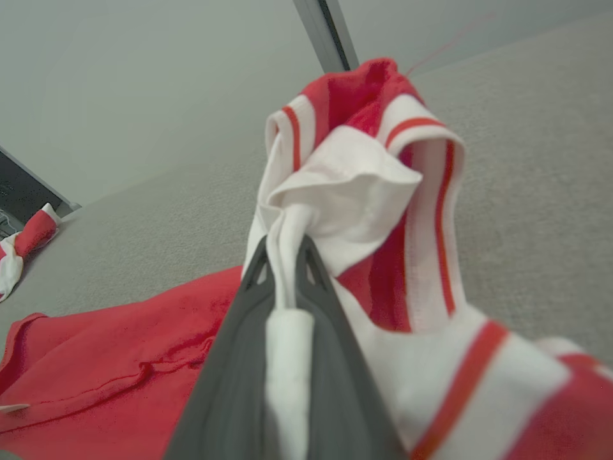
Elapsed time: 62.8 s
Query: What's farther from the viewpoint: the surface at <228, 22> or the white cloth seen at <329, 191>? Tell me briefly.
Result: The surface at <228, 22> is farther.
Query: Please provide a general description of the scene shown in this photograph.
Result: A dark gripper holds a bunched piece of white cloth with red stripes above a plain grey surface. Red fabric lies to the left, and another piece of red and white material is partly visible at the far left edge. The background is a pale, plain area with a dark strip near the top.
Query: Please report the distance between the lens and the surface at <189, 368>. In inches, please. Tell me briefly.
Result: It's roughly 6.5 inches from the lens.
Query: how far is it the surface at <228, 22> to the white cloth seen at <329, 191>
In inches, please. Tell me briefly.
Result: I'd say 23.3 inches.
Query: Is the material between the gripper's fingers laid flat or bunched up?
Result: The material between the gripper's fingers is bunched up.
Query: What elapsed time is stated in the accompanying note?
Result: 62.8 seconds
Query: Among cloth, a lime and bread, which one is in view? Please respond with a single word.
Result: Cloth
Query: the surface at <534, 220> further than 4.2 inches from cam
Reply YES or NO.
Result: YES
